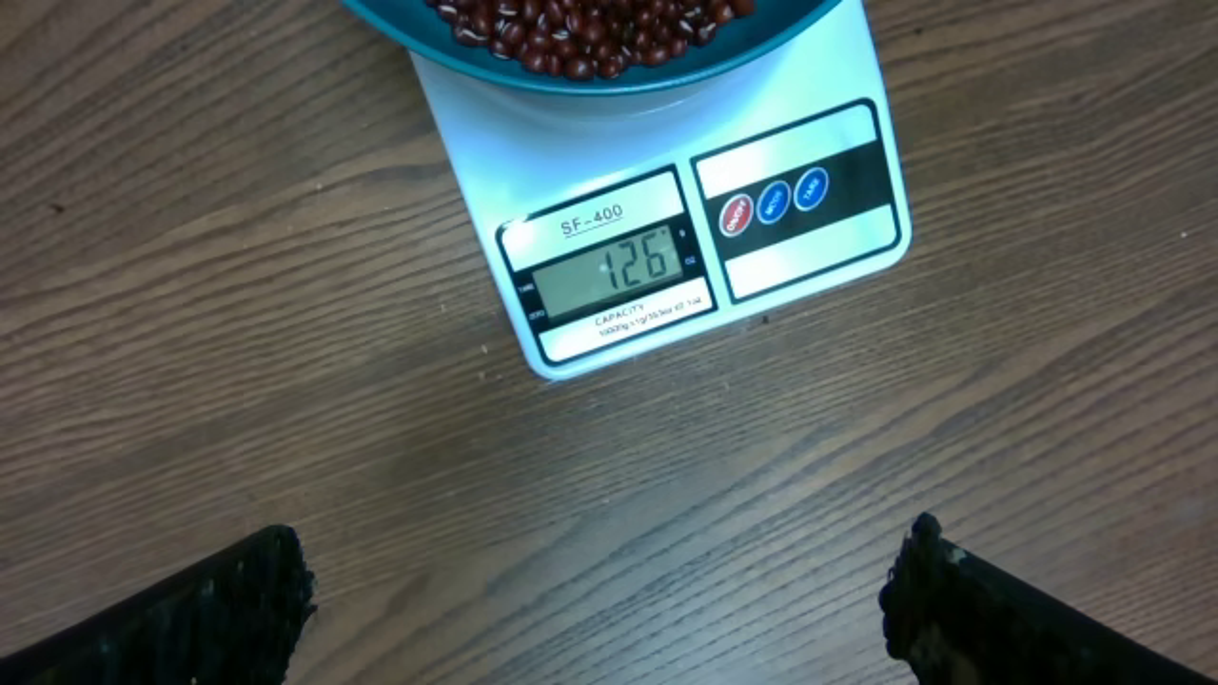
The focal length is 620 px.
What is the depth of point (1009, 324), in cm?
25.4
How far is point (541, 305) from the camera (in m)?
0.228
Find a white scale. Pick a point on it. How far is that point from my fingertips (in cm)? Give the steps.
Where the fingertips would meet: pixel (605, 562), depth ~ 9.5 cm
White scale: pixel (682, 206), depth ~ 22.2 cm
Ahead = object depth - fingertip depth = 22.2 - 9.5 = 12.7 cm
Right of the fingertips ~ 2.6 cm
Down from the fingertips ~ -8.3 cm
Total distance = sqrt(ahead**2 + right**2 + down**2) = sqrt(12.7**2 + 2.6**2 + (-8.3)**2) = 15.4 cm
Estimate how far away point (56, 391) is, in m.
0.243
